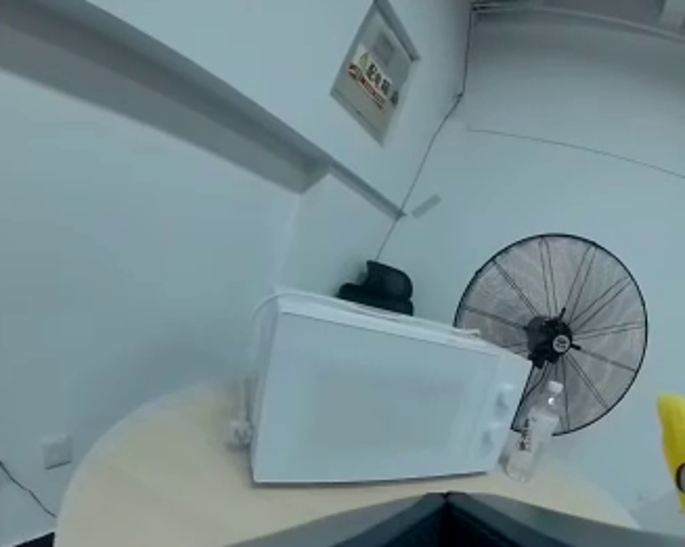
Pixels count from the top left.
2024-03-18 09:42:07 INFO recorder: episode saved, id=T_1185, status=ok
what is distance of the surface at (x=654, y=244) to the camera
Give it in centimeters.
Answer: The camera is 113 centimetres from the surface at (x=654, y=244).
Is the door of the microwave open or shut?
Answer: The door of the microwave is shut.
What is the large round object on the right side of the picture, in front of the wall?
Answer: A black fan
Do you think the surface at (x=348, y=237) or the white microwave at (x=380, y=397) is closer to the camera?
Answer: The white microwave at (x=380, y=397) sits closer.
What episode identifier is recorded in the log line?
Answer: T_1185
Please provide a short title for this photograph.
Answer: Tabletop Scene in a White-Walled Room
